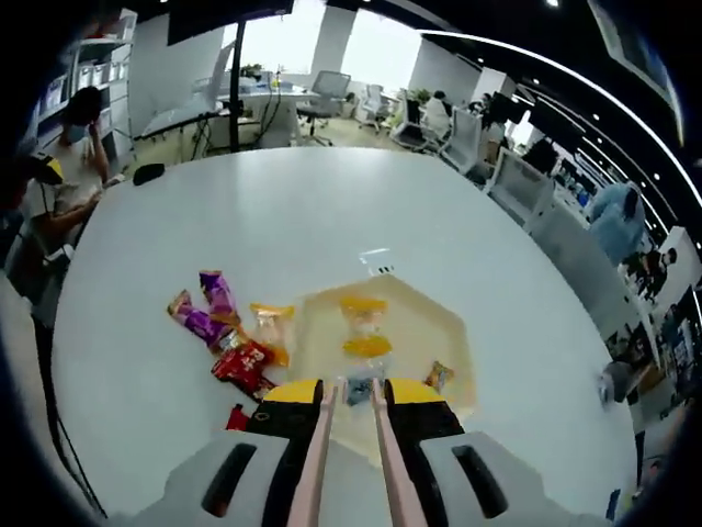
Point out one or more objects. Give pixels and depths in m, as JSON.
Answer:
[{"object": "tray", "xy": [461, 335], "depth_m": 0.253}]

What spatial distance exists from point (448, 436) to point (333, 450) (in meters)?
0.17

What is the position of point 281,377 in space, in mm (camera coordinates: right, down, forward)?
(-74, 105, 208)

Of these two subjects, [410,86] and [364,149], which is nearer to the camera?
[364,149]

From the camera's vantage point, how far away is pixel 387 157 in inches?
26.66

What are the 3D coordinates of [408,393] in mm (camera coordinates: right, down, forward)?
(22, 50, 85)

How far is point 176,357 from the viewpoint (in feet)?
0.61

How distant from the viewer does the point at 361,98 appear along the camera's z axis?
355.7 centimetres

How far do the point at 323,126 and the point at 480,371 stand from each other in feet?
12.86

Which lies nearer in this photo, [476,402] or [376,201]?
[476,402]

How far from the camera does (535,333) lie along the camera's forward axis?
1.073ft

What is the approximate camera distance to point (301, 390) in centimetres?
8.7

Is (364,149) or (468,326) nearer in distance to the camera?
(468,326)

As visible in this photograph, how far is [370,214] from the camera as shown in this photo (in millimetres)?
426

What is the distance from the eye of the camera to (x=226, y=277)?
26.8cm

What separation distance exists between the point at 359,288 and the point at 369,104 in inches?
172.84

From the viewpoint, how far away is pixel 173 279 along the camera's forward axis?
24.3 cm

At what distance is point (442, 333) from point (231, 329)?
246 mm
